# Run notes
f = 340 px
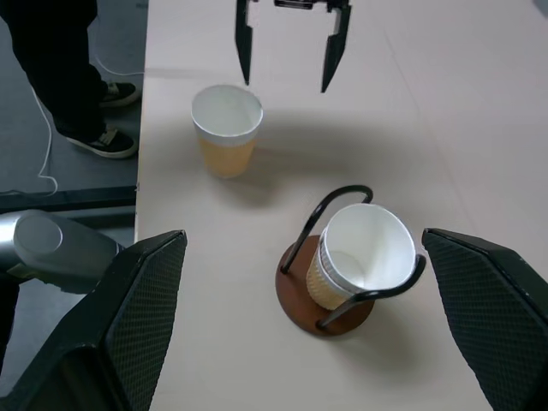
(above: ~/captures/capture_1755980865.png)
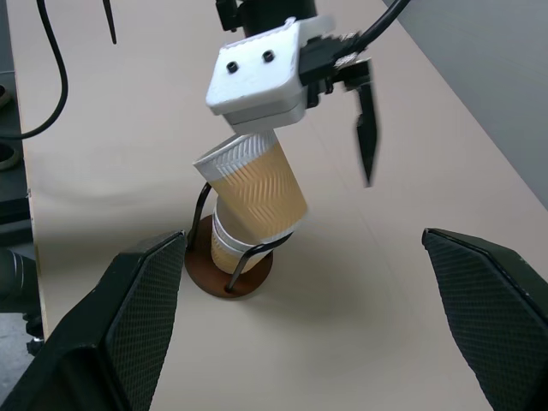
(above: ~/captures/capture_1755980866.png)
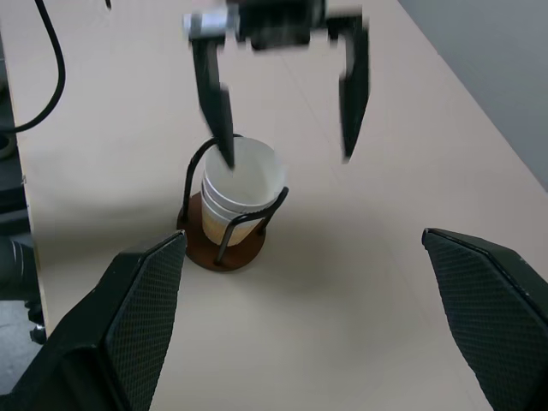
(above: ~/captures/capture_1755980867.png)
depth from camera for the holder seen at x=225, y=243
The camera sees the holder seen at x=225, y=243 at a depth of 33.1cm.
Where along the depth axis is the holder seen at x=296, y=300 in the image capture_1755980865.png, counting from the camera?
Seen from the camera, the holder seen at x=296, y=300 in the image capture_1755980865.png lies at a depth of 33.1cm.
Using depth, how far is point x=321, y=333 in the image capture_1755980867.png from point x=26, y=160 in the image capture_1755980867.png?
Measured in 3D, the distance from point x=321, y=333 in the image capture_1755980867.png to point x=26, y=160 in the image capture_1755980867.png is 39.3cm.
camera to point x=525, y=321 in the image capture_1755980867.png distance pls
The distance between the camera and point x=525, y=321 in the image capture_1755980867.png comes out to 6.3cm.
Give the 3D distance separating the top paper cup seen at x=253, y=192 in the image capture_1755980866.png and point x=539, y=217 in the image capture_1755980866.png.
Taking depth into account, the top paper cup seen at x=253, y=192 in the image capture_1755980866.png and point x=539, y=217 in the image capture_1755980866.png are 58.2cm apart.
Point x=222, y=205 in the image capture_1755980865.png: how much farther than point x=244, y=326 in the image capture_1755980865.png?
From the viewpoint, point x=222, y=205 in the image capture_1755980865.png is farther than point x=244, y=326 in the image capture_1755980865.png by approximately 5.9cm.
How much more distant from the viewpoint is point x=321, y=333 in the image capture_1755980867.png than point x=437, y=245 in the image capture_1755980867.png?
Along the depth axis, point x=321, y=333 in the image capture_1755980867.png lies beyond point x=437, y=245 in the image capture_1755980867.png by 28.6cm.
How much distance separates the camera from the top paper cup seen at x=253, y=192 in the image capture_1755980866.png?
Looking through the camera, the top paper cup seen at x=253, y=192 in the image capture_1755980866.png is about 23.9cm away.
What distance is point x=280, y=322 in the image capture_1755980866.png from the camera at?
Point x=280, y=322 in the image capture_1755980866.png is at a depth of 38.2cm.
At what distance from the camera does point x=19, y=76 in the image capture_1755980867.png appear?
Point x=19, y=76 in the image capture_1755980867.png has a depth from the camera of 43.2cm.
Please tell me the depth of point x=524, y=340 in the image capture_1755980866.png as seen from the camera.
Measured from the camera, point x=524, y=340 in the image capture_1755980866.png is 6.4cm away.
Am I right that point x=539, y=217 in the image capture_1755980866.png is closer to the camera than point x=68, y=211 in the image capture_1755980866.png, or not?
no
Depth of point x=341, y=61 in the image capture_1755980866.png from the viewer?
The distance between the camera and point x=341, y=61 in the image capture_1755980866.png comes out to 15.9cm.
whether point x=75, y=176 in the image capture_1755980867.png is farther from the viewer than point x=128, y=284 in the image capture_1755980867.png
yes
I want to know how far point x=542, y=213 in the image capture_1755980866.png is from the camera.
Point x=542, y=213 in the image capture_1755980866.png has a depth from the camera of 58.2cm.
